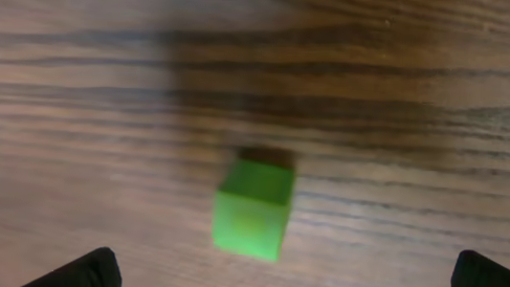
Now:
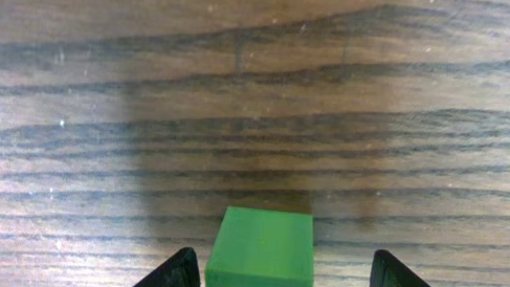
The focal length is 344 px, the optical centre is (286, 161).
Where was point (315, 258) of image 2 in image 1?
[297, 205]
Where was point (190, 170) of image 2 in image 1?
[212, 128]
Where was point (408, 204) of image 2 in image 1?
[368, 170]
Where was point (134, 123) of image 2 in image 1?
[177, 90]
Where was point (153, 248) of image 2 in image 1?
[180, 185]
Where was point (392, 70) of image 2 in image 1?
[358, 69]
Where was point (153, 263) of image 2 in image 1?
[179, 197]
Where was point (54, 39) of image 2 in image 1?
[130, 28]
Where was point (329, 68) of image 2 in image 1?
[314, 64]
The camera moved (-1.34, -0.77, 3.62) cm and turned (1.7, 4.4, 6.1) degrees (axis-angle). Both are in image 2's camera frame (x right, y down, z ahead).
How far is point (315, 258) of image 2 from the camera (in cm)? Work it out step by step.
Same point in image 1: (297, 205)
Lens distortion: small
Without the rotation = (297, 205) rotated by (-1.7, -4.4, -6.1) degrees = (276, 215)
Disparity in y = 215 - 258 = -43 px
Pixels from centre = 215 - 161 = 54 px
Depth = (focal length * move down - pixels from centre * move ahead) / disparity = (344 * (-0.77) - 54 * 3.62) / (-43) = (-264.88 - 195.48) / (-43) = -460.36 / (-43) = 10.7 cm
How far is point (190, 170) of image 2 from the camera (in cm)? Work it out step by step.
Same point in image 1: (212, 128)
Lens distortion: small
Without the rotation = (212, 128) rotated by (-1.7, -4.4, -6.1) degrees = (181, 147)
Disparity in y = 147 - 170 = -23 px
Pixels from centre = 147 - 161 = -14 px
Depth = (focal length * move down - pixels from centre * move ahead) / disparity = (344 * (-0.77) - (-14) * 3.62) / (-23) = (-264.88 - (-50.68)) / (-23) = -214.2 / (-23) = 9.3 cm
